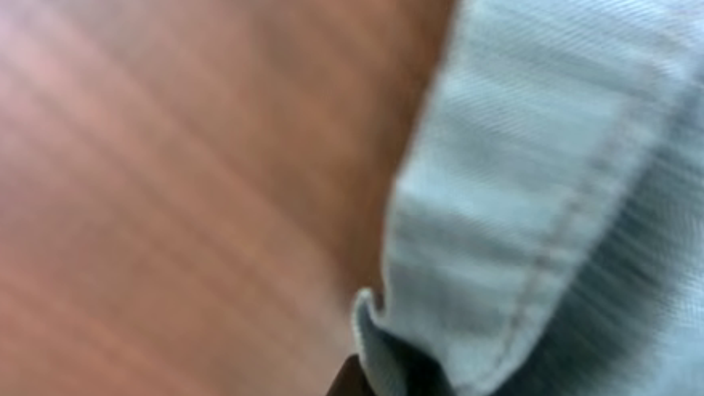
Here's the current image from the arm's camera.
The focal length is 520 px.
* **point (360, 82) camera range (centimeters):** 7.7
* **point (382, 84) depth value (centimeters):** 7.7
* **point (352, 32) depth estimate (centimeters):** 7.3
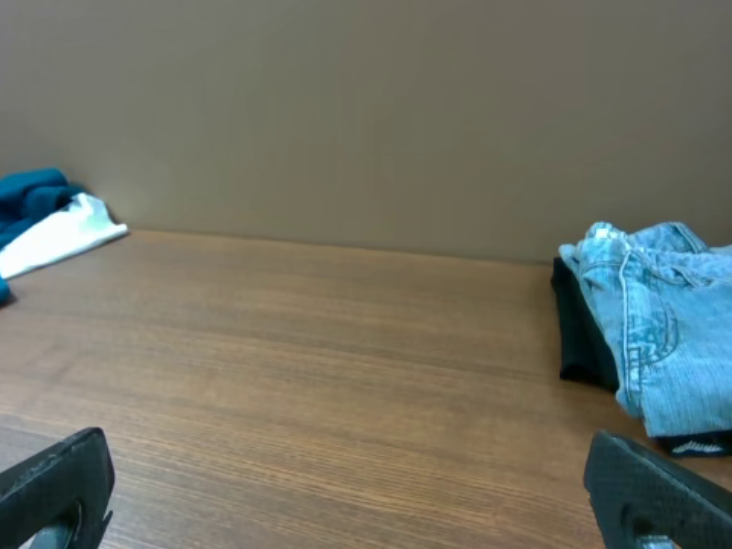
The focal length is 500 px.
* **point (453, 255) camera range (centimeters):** 63.0
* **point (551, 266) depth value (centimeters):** 60.2
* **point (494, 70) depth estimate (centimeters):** 51.8
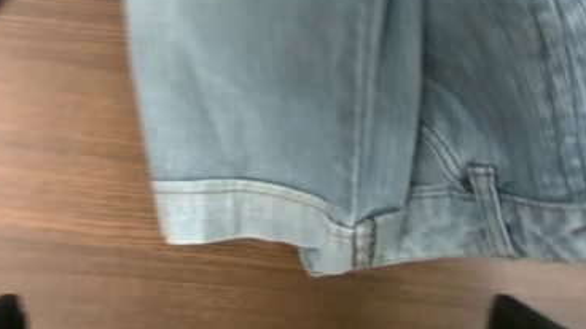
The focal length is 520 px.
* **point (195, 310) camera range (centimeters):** 30.8
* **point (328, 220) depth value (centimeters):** 29.9
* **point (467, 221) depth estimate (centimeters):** 31.0
